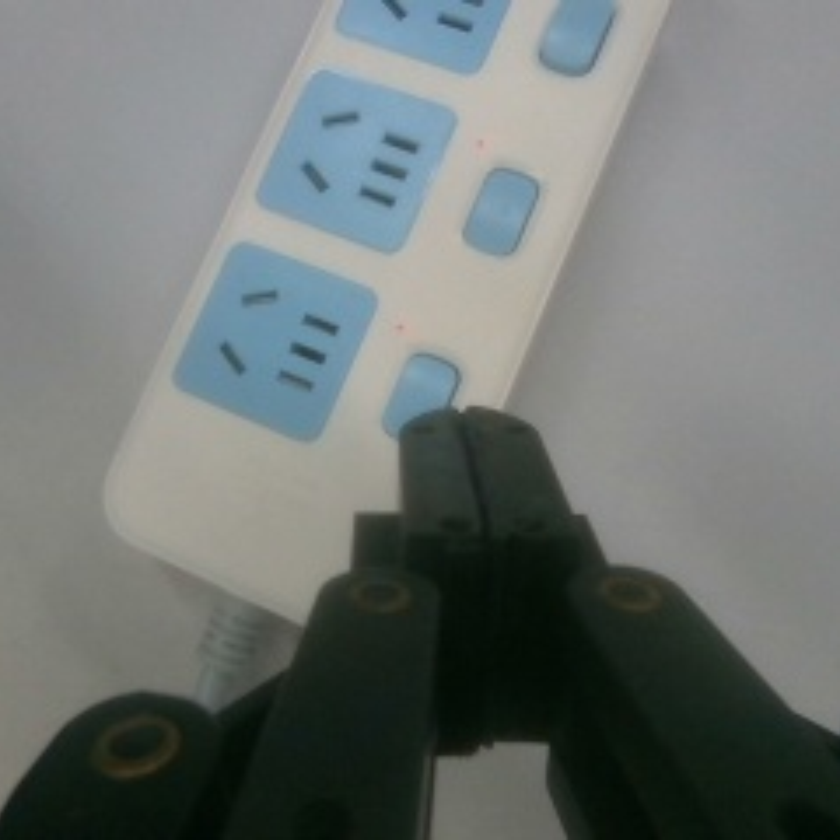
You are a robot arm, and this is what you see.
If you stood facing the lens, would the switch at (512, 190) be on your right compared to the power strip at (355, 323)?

no

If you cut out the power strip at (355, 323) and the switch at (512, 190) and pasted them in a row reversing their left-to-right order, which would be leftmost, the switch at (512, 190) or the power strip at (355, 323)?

the switch

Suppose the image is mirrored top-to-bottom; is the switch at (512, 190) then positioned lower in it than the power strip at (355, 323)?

yes

